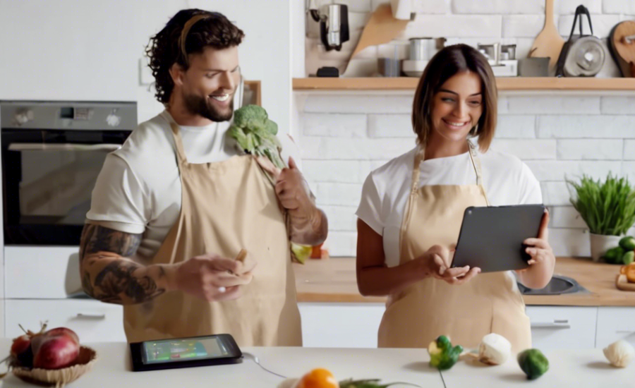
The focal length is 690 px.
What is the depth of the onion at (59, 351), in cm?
125.2
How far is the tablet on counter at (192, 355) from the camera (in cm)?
140.9
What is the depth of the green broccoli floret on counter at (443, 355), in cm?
137.2
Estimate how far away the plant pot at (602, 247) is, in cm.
295.7
